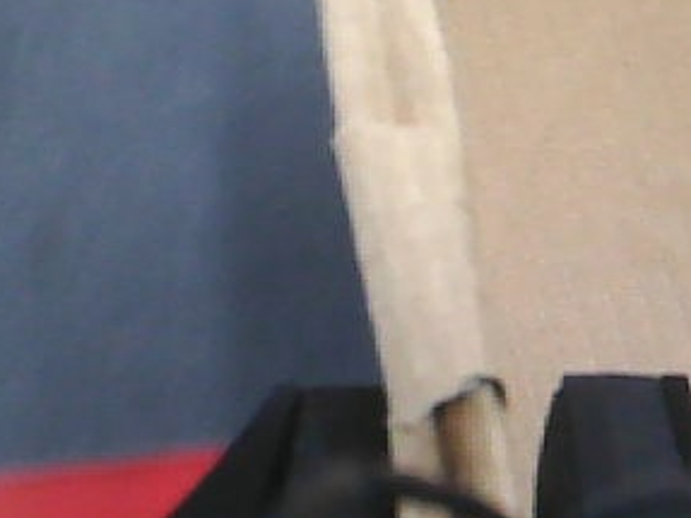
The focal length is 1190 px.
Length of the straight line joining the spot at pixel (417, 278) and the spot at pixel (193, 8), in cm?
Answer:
52.2 centimetres
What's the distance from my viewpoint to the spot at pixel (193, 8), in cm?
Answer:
59.8 centimetres
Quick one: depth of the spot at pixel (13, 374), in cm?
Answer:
52.2 centimetres
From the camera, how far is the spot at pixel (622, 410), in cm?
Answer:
9.8 centimetres
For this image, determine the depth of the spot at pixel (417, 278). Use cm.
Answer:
9.9 centimetres
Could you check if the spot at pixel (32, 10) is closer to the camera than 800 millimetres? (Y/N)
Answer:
Y
